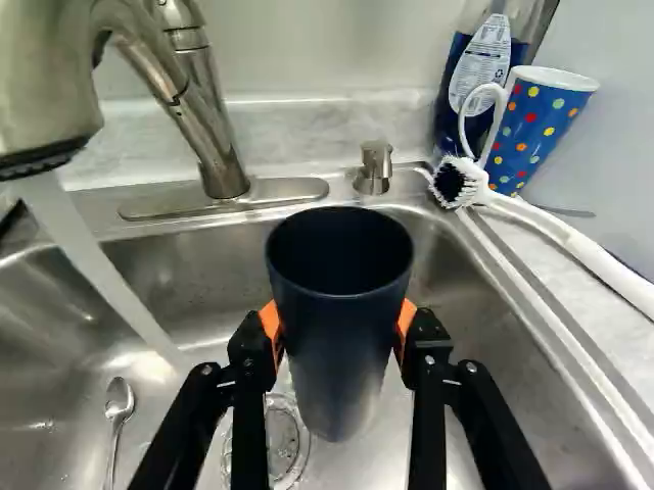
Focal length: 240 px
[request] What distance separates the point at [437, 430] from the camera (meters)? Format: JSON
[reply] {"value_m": 0.092}
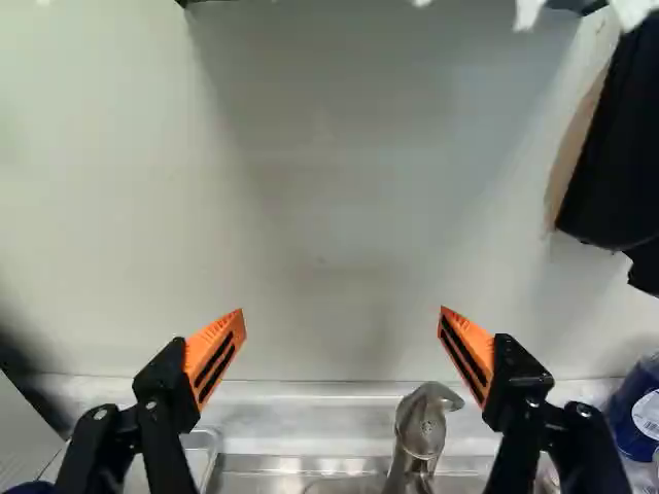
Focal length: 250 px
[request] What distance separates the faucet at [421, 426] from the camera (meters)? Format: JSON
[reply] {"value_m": 0.223}
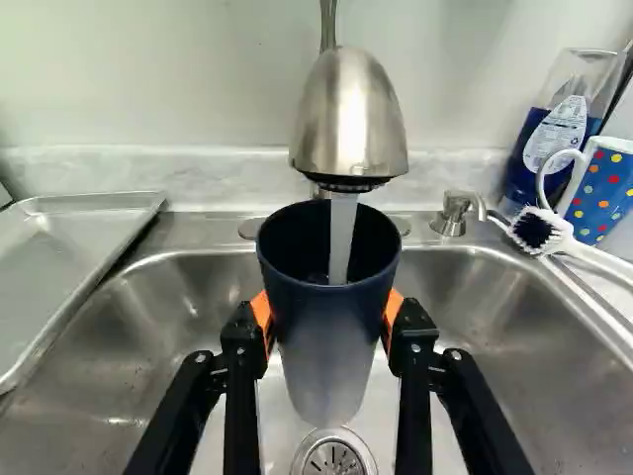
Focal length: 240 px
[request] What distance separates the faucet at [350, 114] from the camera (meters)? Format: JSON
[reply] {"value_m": 0.091}
